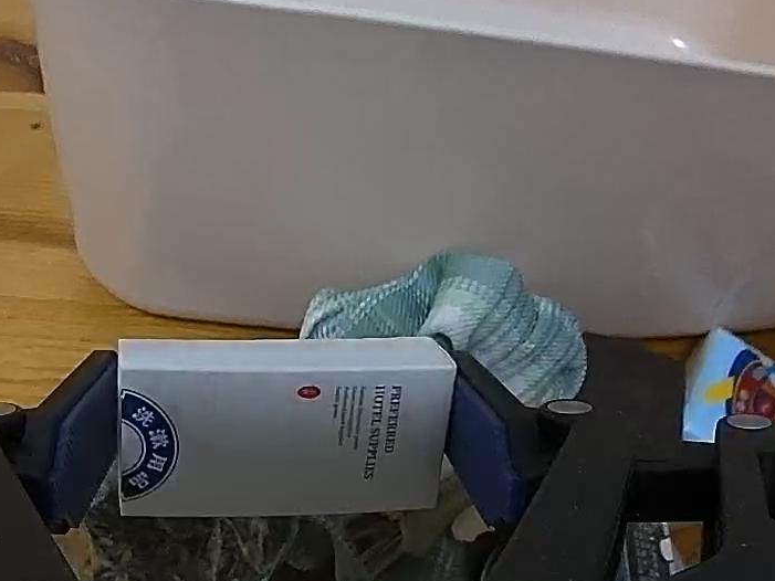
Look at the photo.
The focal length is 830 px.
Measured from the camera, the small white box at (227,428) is 12.1 cm away.
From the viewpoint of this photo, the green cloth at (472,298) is 17.5 cm away.
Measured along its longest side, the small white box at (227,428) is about 5.1 cm.
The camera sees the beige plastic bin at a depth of 15.2 cm.
